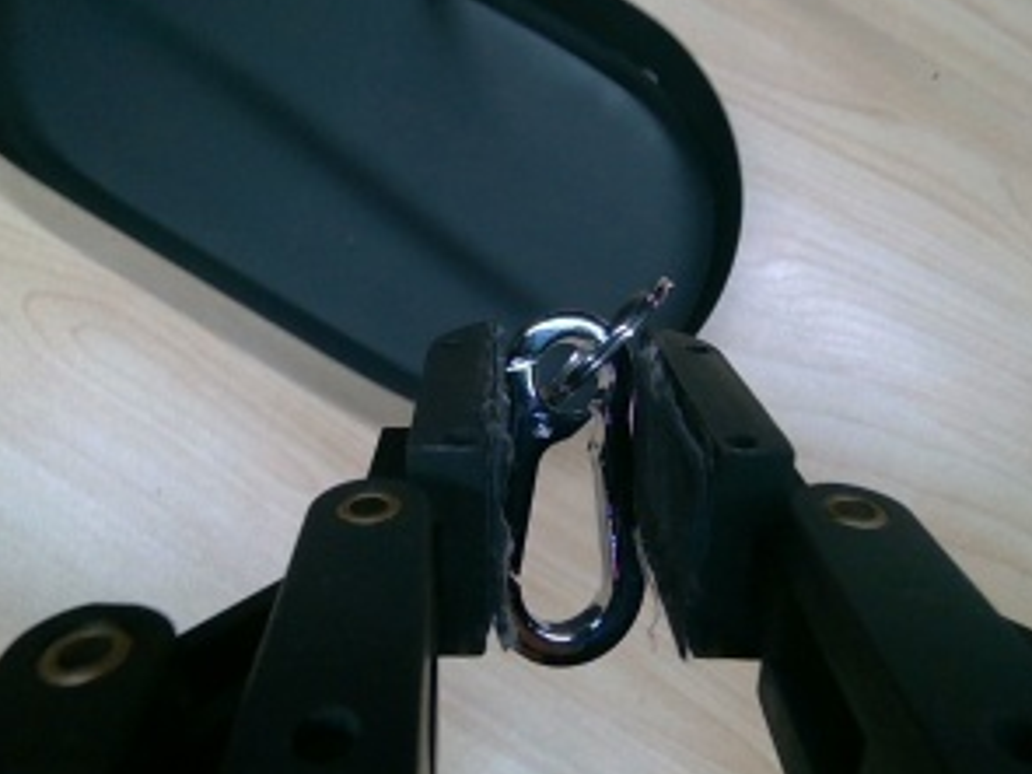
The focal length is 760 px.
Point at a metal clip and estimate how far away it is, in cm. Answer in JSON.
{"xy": [540, 639], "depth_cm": 9.1}
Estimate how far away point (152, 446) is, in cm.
26.6
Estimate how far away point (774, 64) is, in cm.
28.7
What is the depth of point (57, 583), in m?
0.260
